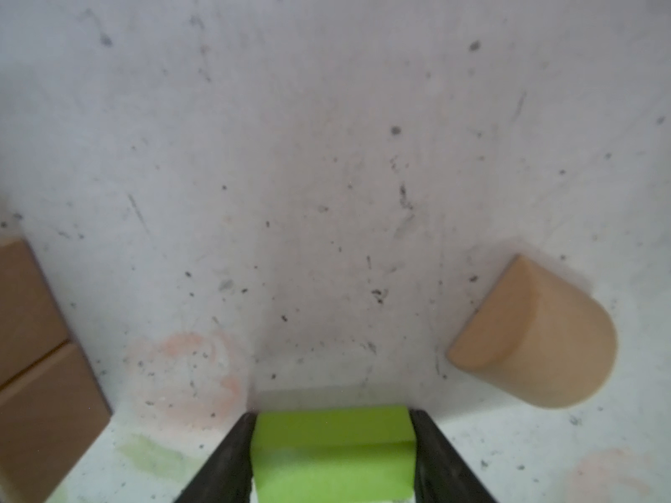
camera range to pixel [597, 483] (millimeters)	106
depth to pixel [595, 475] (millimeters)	104
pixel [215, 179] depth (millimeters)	71
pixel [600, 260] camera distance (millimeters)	80
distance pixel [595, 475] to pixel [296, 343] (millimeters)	126
